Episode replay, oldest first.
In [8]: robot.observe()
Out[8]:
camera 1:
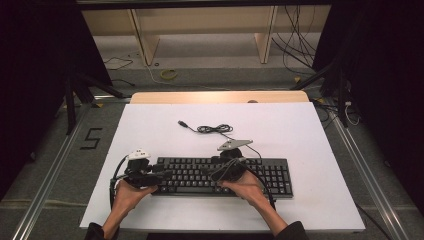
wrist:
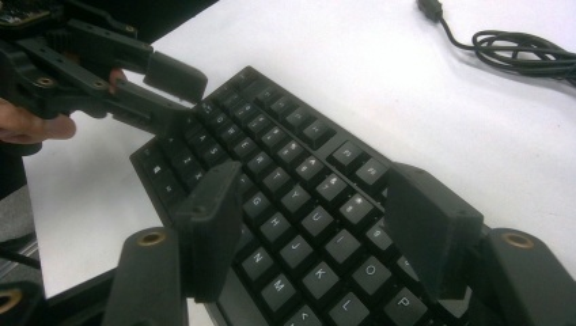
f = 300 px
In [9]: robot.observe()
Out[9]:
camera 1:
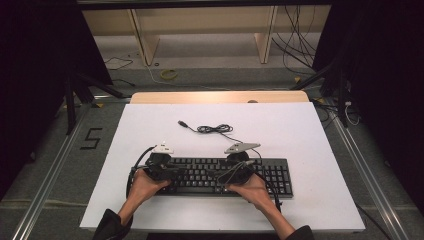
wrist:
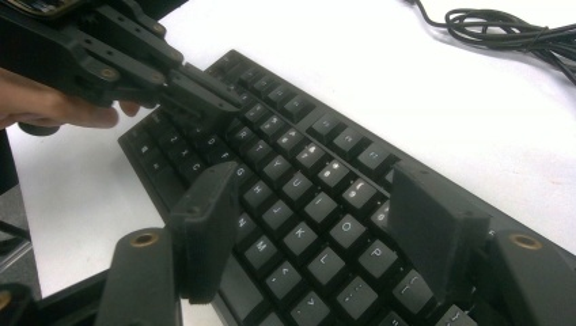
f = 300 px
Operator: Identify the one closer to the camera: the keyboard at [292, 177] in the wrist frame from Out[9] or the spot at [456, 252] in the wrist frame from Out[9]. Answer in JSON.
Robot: {"result": "spot at [456, 252] in the wrist frame from Out[9]"}
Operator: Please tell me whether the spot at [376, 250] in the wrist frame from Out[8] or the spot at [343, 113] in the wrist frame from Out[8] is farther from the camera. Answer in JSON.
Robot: {"result": "spot at [343, 113] in the wrist frame from Out[8]"}
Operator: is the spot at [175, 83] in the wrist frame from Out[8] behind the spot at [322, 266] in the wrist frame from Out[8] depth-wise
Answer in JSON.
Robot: {"result": true}
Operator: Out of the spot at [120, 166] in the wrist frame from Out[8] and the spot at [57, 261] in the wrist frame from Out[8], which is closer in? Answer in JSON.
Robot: {"result": "spot at [57, 261] in the wrist frame from Out[8]"}
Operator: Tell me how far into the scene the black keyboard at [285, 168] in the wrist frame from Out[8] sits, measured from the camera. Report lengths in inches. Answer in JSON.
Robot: {"result_in": 7.4}
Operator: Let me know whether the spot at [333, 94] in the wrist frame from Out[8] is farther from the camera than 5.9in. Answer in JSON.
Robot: {"result": true}
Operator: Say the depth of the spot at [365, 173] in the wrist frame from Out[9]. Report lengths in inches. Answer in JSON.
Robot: {"result_in": 6.4}
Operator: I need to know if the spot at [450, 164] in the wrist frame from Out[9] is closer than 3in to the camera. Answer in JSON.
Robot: {"result": false}
